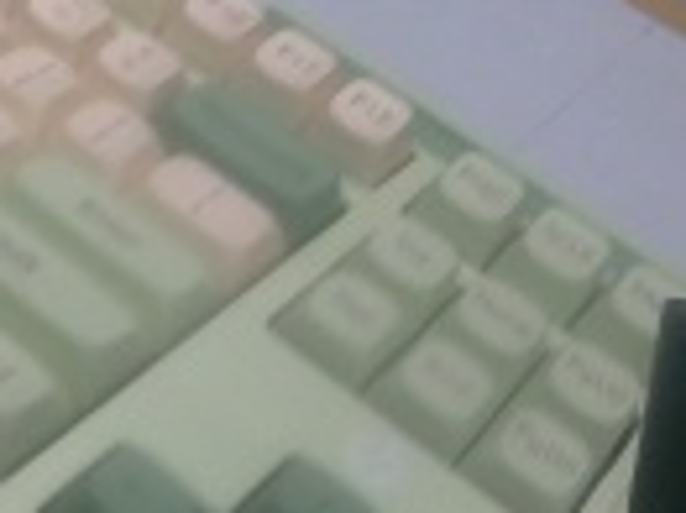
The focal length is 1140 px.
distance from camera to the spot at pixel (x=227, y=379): 18.1 centimetres
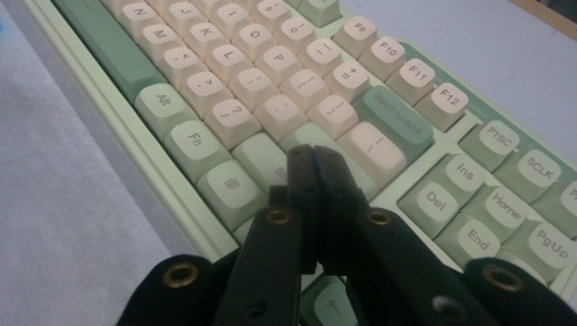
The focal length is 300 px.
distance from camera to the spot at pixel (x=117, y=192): 12.6 centimetres
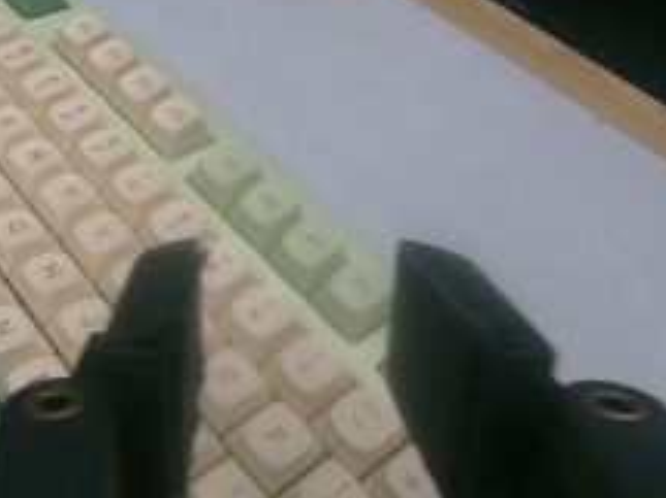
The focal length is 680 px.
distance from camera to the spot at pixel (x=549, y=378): 7.9 centimetres
